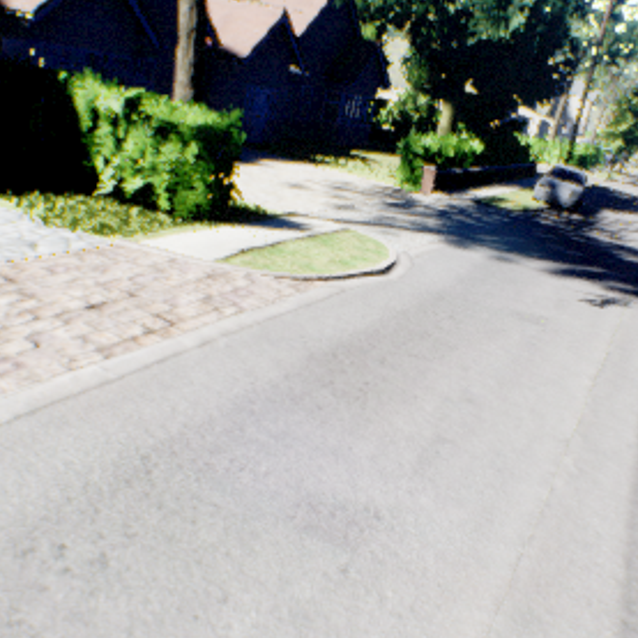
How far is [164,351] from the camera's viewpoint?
8.62 metres

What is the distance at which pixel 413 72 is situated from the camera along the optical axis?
1674 inches

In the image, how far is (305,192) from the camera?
21.8 metres

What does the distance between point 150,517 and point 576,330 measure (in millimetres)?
9179

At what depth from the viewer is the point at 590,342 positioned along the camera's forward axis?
12013 millimetres

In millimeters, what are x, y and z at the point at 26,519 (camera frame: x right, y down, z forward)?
(-2007, 1411, 5343)

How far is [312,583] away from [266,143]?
29.1 metres

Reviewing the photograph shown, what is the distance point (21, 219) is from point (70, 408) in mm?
7224

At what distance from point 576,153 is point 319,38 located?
2840 centimetres

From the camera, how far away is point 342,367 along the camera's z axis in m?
9.03

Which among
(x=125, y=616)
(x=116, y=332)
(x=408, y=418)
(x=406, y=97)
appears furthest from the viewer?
(x=406, y=97)

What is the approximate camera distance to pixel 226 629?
14.9ft

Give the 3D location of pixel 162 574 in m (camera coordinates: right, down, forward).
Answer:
(-1.02, 1.71, 4.97)

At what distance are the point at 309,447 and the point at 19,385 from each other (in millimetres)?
2768

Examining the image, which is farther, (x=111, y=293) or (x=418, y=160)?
(x=418, y=160)

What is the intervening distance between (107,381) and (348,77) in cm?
3286

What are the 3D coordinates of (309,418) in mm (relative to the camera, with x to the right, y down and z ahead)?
(-59, 1027, 7565)

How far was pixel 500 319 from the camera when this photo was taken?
40.8ft

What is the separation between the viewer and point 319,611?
482 centimetres

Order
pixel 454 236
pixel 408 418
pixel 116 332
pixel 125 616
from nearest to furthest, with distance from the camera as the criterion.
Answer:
pixel 125 616, pixel 408 418, pixel 116 332, pixel 454 236

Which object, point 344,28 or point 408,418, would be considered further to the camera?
point 344,28

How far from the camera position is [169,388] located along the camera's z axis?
304 inches

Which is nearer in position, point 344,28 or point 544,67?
point 544,67
